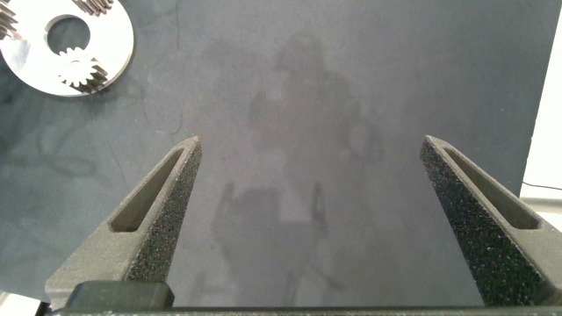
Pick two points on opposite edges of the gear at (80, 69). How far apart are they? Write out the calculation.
Physical span ~ 3.7 cm
Edge pixels: (69, 85), (90, 57)
Span in the image = sqrt((90 - 69)**2 + (85 - 57)**2) = 35 px
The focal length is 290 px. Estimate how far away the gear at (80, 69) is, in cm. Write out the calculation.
Depth = focal length * physical span / span in the image = 290 * 3.7 / 35 = 30.7 cm
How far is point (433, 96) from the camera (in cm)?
37.5
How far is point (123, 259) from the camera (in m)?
0.068
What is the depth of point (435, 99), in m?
0.375
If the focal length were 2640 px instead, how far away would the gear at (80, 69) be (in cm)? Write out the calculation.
Depth = focal length * physical span / span in the image = 2640 * 3.7 / 35 = 279.1 cm
